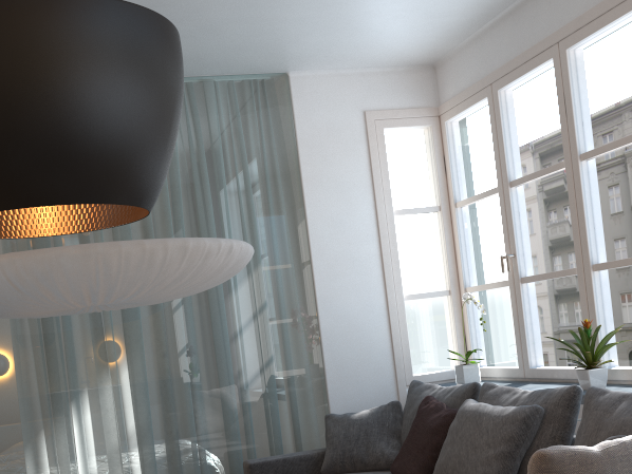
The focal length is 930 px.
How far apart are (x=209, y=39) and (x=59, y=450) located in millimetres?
2362

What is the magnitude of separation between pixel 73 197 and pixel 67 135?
7 centimetres

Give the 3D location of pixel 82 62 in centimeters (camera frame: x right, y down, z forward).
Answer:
(-26, -20, 109)

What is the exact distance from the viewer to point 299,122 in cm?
574

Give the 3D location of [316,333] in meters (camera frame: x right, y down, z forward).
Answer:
(0.00, 0.58, 5.60)

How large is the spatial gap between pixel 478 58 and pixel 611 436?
9.22ft

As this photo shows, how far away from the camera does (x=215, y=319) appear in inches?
214

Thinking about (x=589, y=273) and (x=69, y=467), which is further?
(x=69, y=467)

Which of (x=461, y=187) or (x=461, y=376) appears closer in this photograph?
(x=461, y=376)

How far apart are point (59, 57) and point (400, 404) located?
169 inches

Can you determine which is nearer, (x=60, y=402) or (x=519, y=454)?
(x=519, y=454)

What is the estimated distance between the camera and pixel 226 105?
563 centimetres

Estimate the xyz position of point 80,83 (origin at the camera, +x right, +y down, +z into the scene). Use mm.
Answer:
(-268, -172, 1090)

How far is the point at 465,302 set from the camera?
5842mm

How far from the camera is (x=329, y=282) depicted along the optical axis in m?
5.67

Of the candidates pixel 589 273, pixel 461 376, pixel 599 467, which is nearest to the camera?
pixel 599 467

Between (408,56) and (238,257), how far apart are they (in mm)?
2320

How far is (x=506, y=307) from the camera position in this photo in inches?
1198

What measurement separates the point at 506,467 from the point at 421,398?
4.24 ft

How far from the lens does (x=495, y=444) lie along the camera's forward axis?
151 inches

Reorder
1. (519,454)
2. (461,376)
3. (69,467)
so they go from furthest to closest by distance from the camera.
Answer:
(461,376) → (69,467) → (519,454)

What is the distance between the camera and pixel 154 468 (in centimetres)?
522

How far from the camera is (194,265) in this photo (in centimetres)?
372
